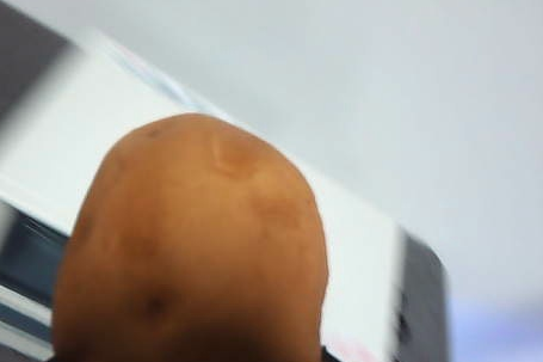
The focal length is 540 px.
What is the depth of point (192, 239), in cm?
9.5
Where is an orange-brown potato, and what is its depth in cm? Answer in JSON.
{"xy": [192, 284], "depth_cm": 9.3}
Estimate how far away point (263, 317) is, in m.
0.097
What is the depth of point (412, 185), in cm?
84.5
